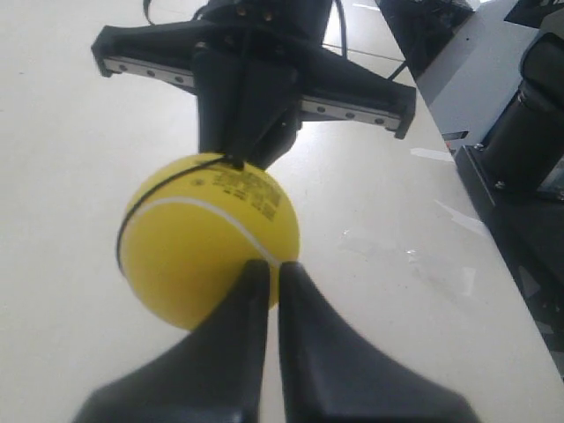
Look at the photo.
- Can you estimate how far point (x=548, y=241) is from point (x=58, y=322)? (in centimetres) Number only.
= 45
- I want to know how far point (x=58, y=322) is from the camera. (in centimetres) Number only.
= 29
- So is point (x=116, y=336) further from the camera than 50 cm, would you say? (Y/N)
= N
